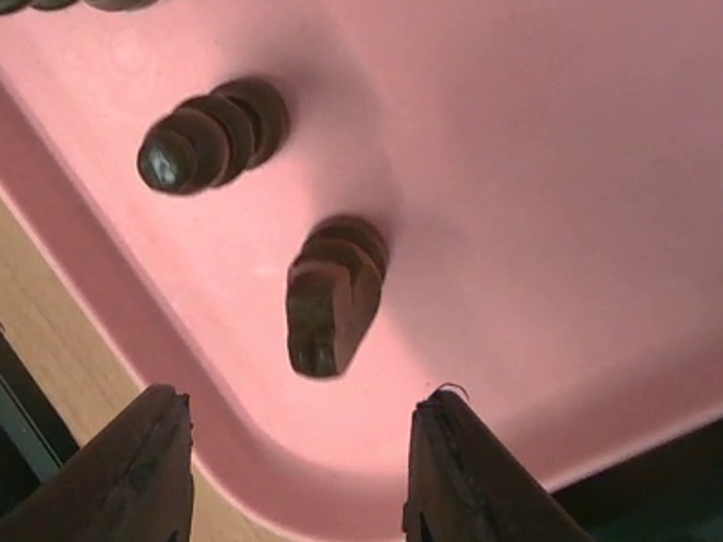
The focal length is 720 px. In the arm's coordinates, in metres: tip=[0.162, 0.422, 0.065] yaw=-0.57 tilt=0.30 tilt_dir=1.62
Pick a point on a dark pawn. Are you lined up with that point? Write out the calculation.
Dark pawn: at (221, 133)
Spot straight below the gripper: (320, 390)
Gap right in the image ~ -0.015 m
Gap up in the image ~ 0.037 m
Image right, in the arm's axes = (cos(yaw), sin(yaw)) = (cos(-0.57), sin(-0.57)) = (0.842, -0.540)
Image up, in the arm's axes = (-sin(yaw), cos(yaw)) = (0.540, 0.842)
Move = gap right * image right + gap up * image up = -0.015 * (0.842, -0.540) + 0.037 * (0.540, 0.842) = (0.007, 0.039) m
New position = tip + move = (0.162, 0.422) + (0.007, 0.039) = (0.169, 0.461) m
Distance to move = sqrt(0.007**2 + 0.039**2) = 0.040 m
Lined up (within 0.02 m)? 0.040 >= 0.02, so no
